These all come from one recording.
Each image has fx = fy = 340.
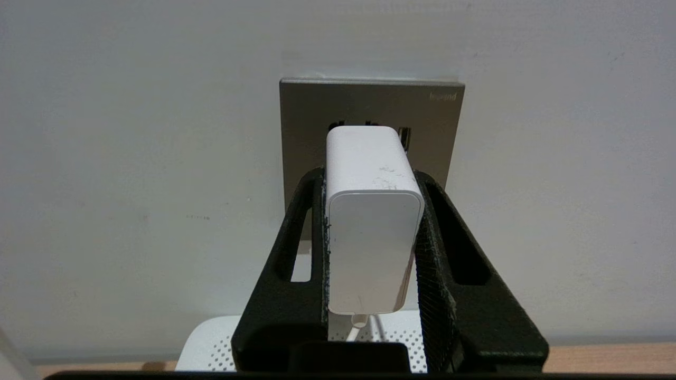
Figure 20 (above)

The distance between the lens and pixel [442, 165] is 18 cm.
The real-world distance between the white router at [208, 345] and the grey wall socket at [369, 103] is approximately 18 cm.
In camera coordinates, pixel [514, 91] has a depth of 18 cm.
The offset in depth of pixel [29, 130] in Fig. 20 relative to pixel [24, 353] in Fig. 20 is -7 cm.
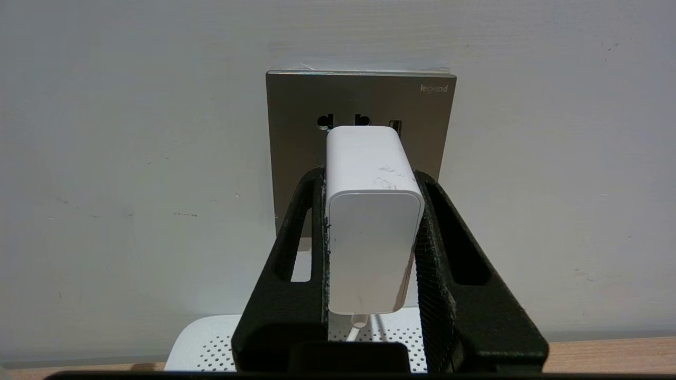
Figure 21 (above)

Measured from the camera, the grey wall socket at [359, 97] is 16 cm away.
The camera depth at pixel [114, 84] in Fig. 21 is 16 cm.
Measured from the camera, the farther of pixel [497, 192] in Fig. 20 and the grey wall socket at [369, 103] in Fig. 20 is pixel [497, 192] in Fig. 20.
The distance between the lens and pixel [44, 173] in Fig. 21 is 18 cm.
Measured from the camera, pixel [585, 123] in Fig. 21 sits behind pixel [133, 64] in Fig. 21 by 3 cm.
